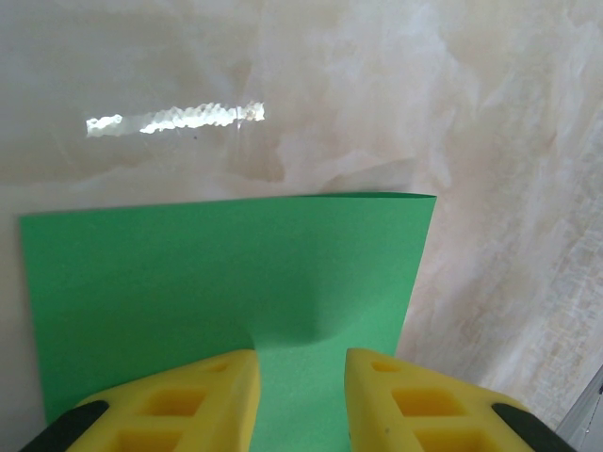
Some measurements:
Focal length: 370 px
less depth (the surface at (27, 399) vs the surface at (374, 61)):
The surface at (27, 399).
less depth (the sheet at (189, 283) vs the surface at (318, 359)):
The sheet at (189, 283).
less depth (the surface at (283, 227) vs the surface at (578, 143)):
The surface at (283, 227).
